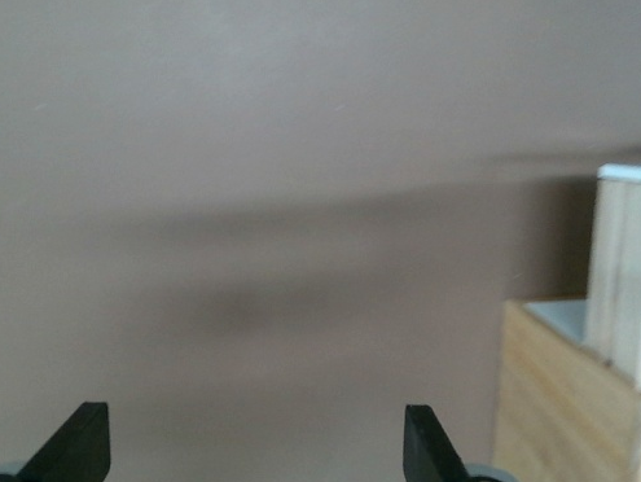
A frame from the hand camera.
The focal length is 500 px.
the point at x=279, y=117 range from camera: 47.5 centimetres
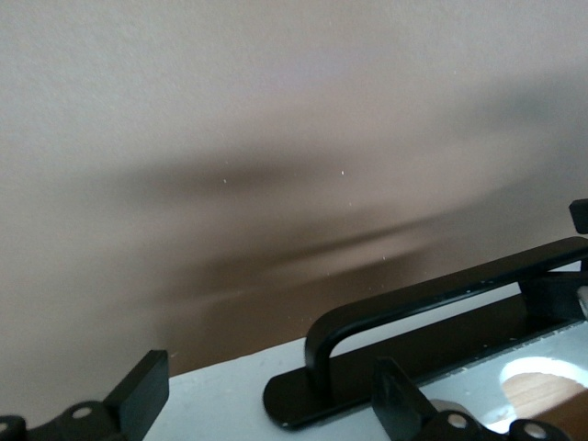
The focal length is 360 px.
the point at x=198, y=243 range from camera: 27.4 centimetres
